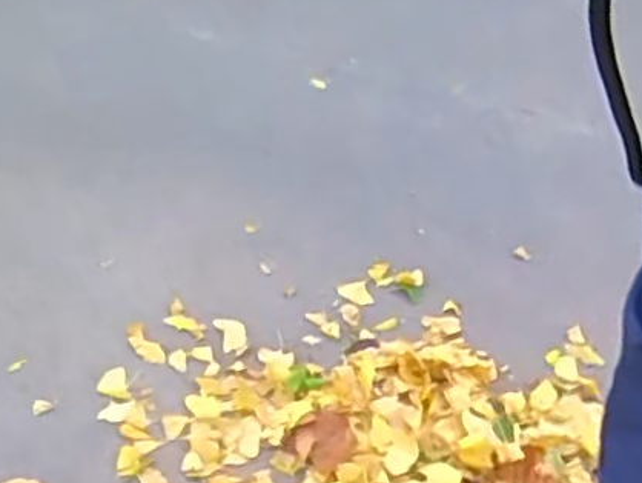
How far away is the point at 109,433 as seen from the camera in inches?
49.81

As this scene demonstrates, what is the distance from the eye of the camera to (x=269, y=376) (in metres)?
1.39

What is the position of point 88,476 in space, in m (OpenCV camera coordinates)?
(-0.333, 0.336, 1.222)

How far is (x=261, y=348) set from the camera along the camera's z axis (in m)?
1.44

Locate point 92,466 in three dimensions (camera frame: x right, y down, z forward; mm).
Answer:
(-329, 325, 1231)

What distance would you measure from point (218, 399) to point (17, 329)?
0.36 m

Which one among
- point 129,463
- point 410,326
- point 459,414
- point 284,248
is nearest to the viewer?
point 129,463

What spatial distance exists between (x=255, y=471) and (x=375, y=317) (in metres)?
0.40

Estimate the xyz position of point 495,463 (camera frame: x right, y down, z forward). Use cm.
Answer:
(24.3, 31.1, 125.3)

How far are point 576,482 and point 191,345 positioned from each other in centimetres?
61.5

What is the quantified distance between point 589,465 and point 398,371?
30.5 centimetres

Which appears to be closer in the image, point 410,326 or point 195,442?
point 195,442

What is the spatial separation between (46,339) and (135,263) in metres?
0.27

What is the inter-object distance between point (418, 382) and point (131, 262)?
575 millimetres

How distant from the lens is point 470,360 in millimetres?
1434

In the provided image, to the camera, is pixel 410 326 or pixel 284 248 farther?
pixel 284 248

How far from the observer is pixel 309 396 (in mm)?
1341

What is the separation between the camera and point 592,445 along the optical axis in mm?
1336

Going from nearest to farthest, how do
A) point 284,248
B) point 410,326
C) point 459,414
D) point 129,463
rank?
1. point 129,463
2. point 459,414
3. point 410,326
4. point 284,248

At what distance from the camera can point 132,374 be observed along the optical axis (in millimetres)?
1352

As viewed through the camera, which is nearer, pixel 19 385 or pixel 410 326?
pixel 19 385

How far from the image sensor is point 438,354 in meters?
1.45

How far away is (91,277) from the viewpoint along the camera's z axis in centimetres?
154.5
